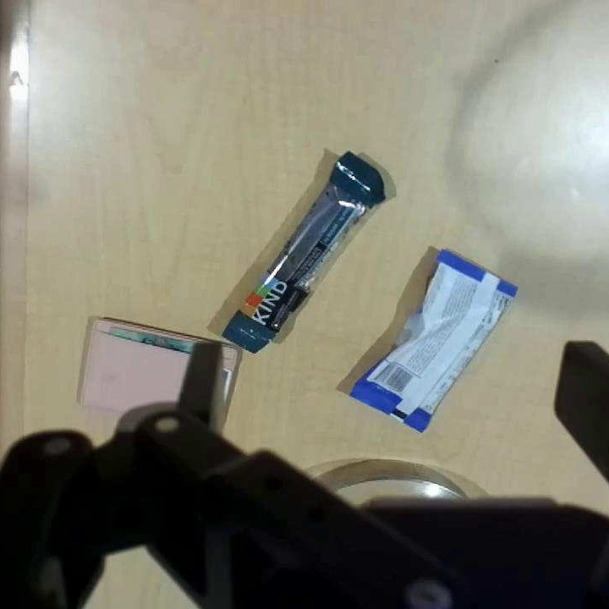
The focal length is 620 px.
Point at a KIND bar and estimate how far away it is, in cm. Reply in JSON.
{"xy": [352, 195], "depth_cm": 43.8}
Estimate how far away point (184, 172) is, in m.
0.447
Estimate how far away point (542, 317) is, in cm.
48.8
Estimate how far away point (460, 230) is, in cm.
46.6
